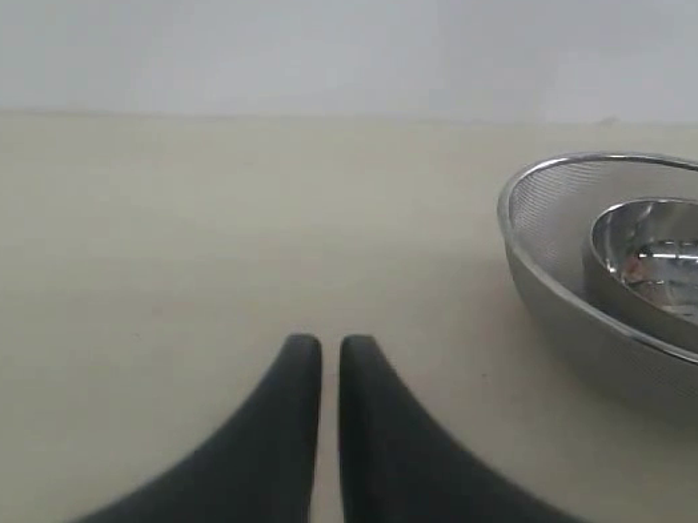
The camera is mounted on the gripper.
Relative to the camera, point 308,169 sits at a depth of 573 millimeters.
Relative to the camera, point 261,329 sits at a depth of 391 millimeters.
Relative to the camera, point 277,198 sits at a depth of 525 millimeters.
